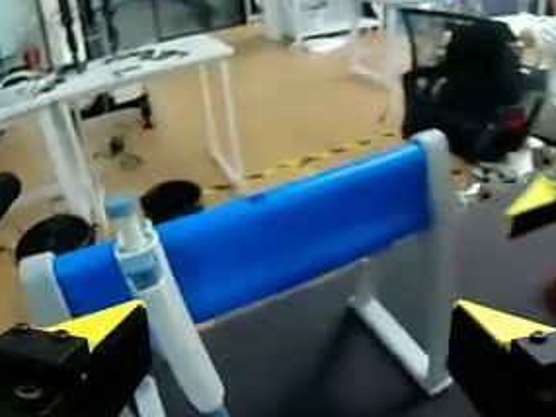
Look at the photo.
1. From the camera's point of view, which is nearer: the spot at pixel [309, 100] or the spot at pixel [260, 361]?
the spot at pixel [260, 361]
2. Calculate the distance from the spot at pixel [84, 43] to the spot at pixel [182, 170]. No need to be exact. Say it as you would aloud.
one hundred twenty-four centimetres
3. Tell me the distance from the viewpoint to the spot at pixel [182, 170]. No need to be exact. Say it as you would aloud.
two hundred thirty-nine centimetres
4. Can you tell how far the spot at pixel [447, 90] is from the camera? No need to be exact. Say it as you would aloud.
one hundred thirty-seven centimetres
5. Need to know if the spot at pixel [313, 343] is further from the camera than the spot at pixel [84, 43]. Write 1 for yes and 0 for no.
0
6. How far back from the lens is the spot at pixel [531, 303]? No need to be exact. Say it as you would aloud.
forty-seven centimetres
